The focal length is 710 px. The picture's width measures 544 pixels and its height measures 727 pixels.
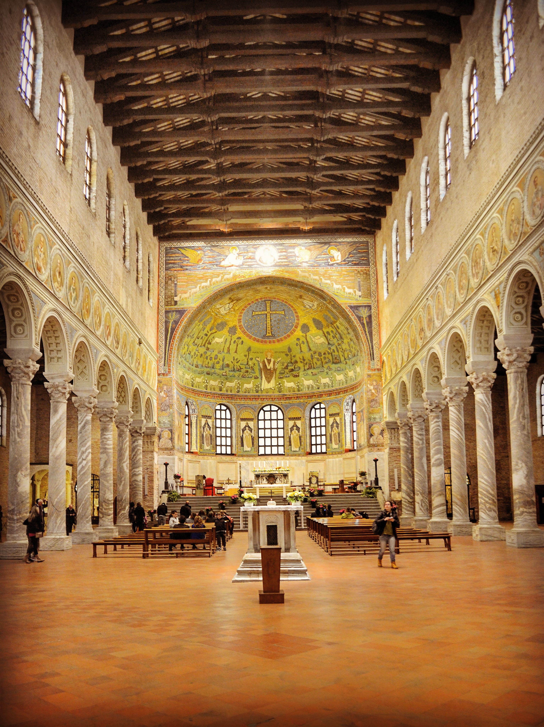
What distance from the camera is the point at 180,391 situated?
43.2 metres

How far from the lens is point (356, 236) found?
40.8 m

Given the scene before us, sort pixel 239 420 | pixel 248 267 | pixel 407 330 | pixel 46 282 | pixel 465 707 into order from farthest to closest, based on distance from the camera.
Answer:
pixel 239 420, pixel 248 267, pixel 407 330, pixel 46 282, pixel 465 707

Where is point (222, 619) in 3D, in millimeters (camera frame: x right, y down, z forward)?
(-634, 3300, 9141)

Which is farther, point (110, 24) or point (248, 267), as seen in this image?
point (248, 267)

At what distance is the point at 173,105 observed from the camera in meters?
29.3

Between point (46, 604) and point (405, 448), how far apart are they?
85.3ft

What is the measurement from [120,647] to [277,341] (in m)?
39.5

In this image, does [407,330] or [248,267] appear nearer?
[407,330]

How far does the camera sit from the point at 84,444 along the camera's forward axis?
2469 centimetres

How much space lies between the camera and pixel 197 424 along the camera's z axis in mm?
45438

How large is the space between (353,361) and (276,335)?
5624 millimetres

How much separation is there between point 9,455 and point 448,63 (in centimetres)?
1964

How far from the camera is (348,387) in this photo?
45.1m

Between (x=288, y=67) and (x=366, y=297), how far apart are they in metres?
18.6

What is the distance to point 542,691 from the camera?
558 cm

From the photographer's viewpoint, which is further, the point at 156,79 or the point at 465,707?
the point at 156,79

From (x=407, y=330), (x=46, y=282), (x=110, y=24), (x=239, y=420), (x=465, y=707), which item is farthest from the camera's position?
(x=239, y=420)

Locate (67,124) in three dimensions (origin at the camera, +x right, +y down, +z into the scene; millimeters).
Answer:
(-6425, -7508, 22344)

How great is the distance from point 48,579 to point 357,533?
31.7 ft

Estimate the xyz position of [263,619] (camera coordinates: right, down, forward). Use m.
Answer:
(-0.11, 3.26, 9.02)

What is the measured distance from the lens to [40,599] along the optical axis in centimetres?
1138

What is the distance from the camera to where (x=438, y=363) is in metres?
28.5
